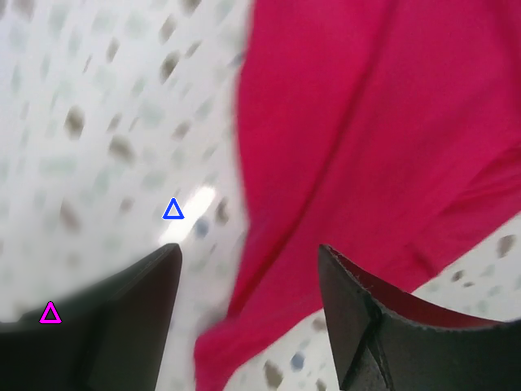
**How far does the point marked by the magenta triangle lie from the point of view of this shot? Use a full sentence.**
The z-distance from the camera to the point marked by the magenta triangle is 73 mm.

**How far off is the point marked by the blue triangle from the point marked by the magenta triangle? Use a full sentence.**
Between the point marked by the magenta triangle and the point marked by the blue triangle, the distance is 187 mm.

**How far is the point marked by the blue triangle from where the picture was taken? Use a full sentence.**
The point marked by the blue triangle is at a depth of 257 mm.

